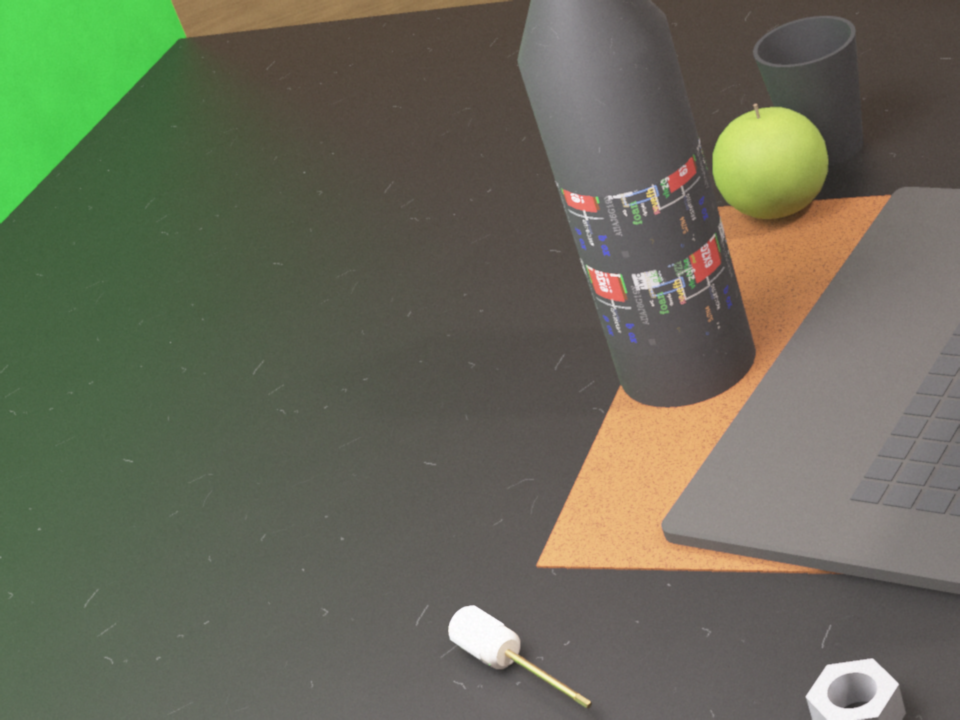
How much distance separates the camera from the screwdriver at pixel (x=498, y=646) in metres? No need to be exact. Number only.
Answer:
1.0
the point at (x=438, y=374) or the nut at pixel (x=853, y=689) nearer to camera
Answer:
nut at pixel (x=853, y=689)
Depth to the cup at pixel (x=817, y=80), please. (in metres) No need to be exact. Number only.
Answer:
1.3
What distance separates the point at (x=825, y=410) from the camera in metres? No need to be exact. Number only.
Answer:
1.1
